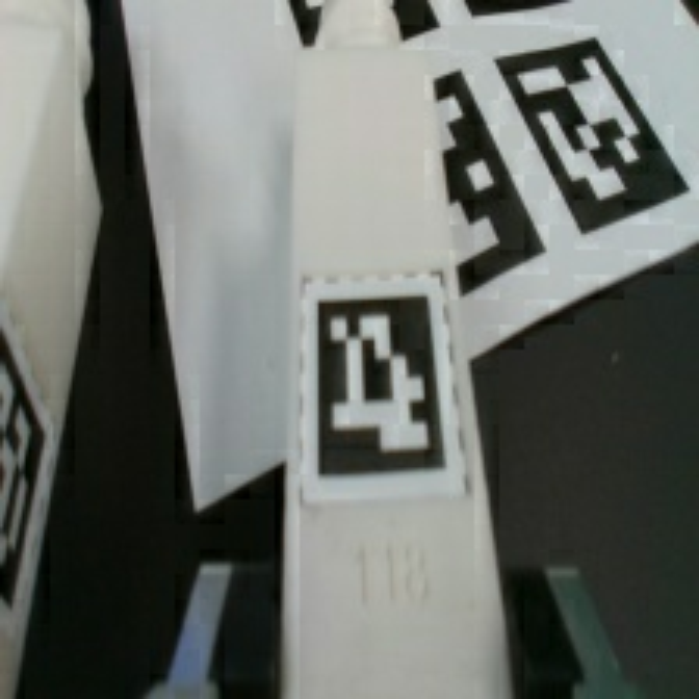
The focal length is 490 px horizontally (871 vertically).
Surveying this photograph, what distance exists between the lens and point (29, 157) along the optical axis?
0.090 m

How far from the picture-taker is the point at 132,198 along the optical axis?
13.0 cm

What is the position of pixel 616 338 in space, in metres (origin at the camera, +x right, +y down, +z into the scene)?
(0.071, -0.001, 0.134)

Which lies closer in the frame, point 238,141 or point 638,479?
point 638,479

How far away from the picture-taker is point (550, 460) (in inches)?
4.66

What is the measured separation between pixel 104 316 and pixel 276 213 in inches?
1.76

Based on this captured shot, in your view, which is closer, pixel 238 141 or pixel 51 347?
pixel 51 347

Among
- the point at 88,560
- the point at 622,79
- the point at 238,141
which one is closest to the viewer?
the point at 88,560

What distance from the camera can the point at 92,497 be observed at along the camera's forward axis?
0.331 ft

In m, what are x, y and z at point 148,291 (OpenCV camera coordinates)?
(-0.050, -0.007, 0.121)

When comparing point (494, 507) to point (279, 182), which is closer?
point (494, 507)

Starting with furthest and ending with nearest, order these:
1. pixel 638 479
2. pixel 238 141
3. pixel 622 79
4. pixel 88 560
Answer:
1. pixel 622 79
2. pixel 238 141
3. pixel 638 479
4. pixel 88 560

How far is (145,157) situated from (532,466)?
0.111 meters

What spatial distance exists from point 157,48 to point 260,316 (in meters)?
0.068

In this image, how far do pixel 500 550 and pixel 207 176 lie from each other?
9.3 centimetres

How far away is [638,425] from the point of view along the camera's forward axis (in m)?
0.125

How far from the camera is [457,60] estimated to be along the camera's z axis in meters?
0.168

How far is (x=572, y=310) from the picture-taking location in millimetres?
136

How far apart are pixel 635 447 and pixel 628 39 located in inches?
4.32

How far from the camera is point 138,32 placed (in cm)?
15.4

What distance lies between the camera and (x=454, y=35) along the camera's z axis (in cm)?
17.3

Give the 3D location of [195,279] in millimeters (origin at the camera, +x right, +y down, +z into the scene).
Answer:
(-40, -9, 123)

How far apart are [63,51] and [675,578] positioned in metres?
0.148
